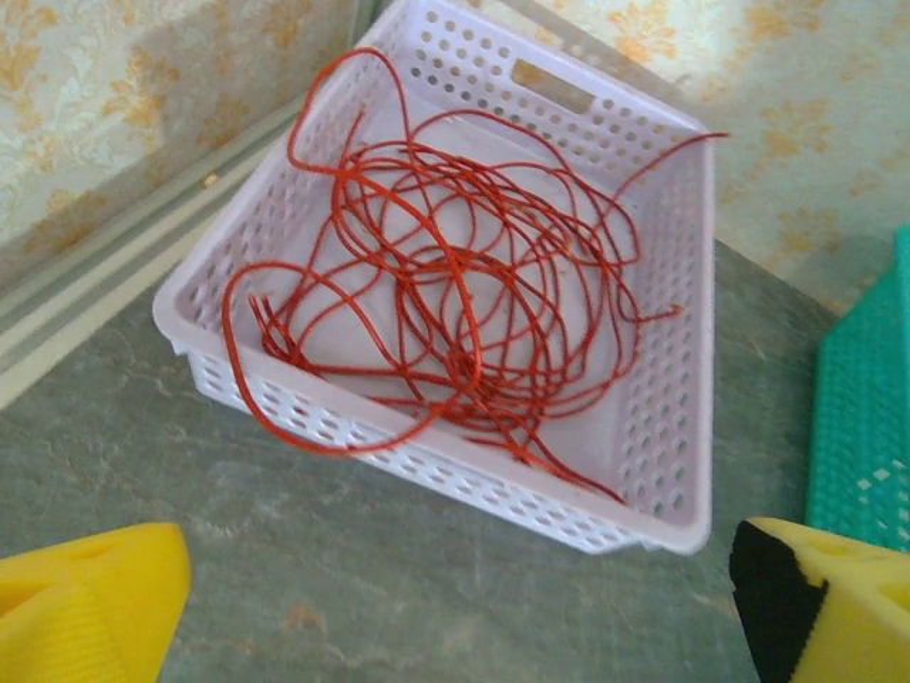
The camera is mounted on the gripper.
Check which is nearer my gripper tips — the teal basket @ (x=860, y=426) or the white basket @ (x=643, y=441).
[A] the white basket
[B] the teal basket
A
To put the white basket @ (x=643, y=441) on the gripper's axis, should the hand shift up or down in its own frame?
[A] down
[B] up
A
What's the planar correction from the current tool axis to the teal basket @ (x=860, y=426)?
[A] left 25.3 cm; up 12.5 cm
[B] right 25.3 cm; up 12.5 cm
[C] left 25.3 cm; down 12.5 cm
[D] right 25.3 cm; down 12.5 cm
D
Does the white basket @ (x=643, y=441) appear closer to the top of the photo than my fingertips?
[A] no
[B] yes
B
